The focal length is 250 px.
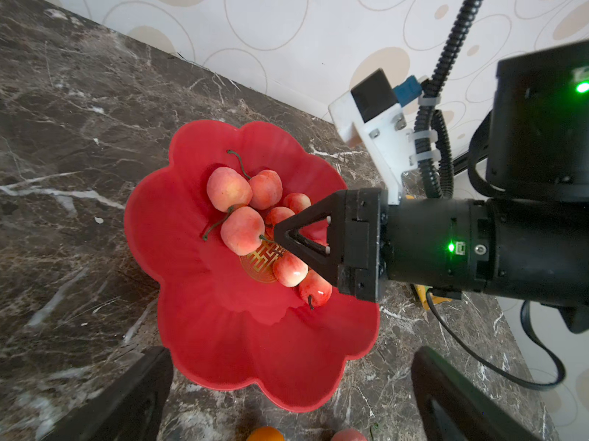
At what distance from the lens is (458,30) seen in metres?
0.127

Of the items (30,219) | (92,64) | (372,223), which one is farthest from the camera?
(92,64)

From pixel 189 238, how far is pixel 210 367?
4.03 inches

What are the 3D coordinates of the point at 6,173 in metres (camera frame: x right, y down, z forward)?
(-0.207, -0.032, 0.174)

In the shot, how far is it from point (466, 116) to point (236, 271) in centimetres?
61.3

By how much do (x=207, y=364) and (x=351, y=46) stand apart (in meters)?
0.423

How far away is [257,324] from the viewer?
23.0cm

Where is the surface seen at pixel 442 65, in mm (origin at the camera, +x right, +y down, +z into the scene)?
(81, -80, 136)

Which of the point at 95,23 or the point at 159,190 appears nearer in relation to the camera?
the point at 159,190

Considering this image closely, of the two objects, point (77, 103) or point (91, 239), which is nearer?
point (91, 239)

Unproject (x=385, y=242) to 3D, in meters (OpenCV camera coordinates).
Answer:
(0.060, 0.013, 0.163)

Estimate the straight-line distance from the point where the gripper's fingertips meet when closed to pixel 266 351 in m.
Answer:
0.126

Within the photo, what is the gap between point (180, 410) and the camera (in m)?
0.178

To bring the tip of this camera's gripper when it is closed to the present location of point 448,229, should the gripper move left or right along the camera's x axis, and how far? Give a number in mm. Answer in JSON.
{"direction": "right", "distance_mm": 93}

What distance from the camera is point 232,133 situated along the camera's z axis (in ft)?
0.820

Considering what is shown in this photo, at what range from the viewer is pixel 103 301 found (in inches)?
6.99

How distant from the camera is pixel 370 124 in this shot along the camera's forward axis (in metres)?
0.176

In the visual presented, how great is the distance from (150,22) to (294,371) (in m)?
0.389

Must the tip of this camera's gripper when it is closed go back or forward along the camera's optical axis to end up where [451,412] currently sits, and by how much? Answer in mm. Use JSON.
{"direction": "back", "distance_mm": 21}

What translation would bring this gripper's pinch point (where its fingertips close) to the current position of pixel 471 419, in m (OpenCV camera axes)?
(0.048, -0.001, -0.029)

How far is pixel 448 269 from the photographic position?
147mm

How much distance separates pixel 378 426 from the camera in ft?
0.878

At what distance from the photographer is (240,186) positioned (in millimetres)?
233

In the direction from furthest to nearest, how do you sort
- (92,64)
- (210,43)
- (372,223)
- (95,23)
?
(210,43)
(95,23)
(92,64)
(372,223)

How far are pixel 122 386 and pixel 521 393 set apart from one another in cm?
67.7

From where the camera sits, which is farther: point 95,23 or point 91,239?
point 95,23

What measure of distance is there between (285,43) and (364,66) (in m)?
0.142
